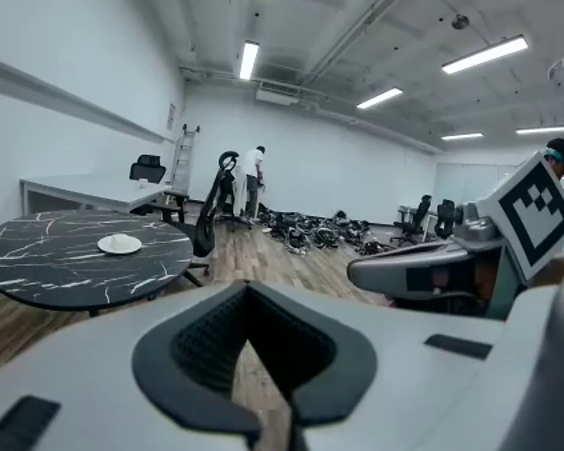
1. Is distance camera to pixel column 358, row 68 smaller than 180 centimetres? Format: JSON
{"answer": false}
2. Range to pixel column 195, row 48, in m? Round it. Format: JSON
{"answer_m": 2.44}
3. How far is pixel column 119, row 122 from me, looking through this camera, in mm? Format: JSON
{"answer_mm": 1833}
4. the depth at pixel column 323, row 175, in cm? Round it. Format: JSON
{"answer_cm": 512}
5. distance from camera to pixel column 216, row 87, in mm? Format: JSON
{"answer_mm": 4050}
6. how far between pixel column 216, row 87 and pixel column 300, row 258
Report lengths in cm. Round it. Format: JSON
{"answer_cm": 443}
